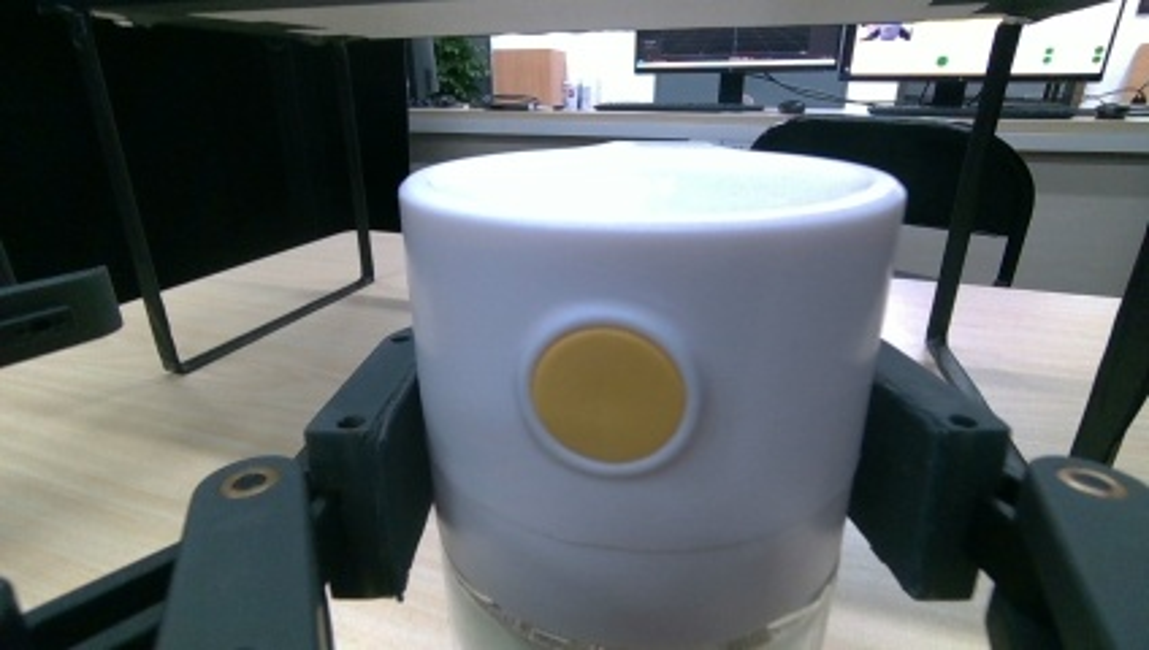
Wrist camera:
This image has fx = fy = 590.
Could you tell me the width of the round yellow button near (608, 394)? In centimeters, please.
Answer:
1.5 cm
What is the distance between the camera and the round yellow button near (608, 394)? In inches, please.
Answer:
2.3 in
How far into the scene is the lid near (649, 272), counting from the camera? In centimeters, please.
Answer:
5.4 cm
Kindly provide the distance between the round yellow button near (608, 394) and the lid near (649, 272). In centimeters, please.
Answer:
1.3 cm
